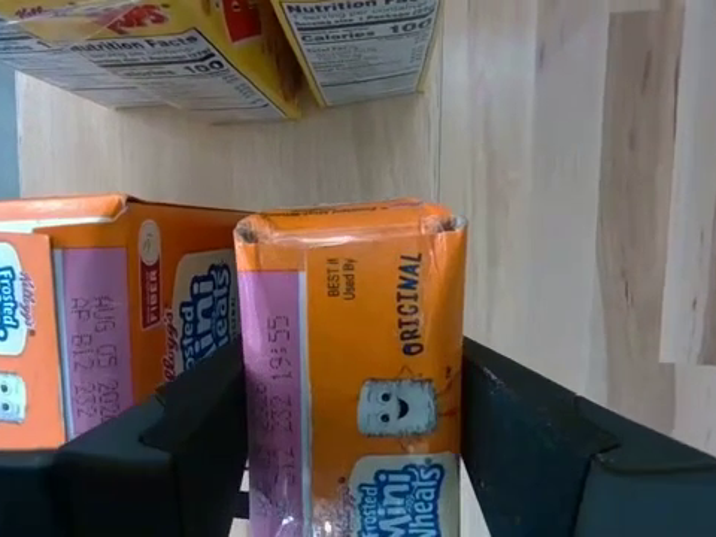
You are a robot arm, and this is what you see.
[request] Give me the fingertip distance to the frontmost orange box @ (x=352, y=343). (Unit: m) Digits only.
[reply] 0.025
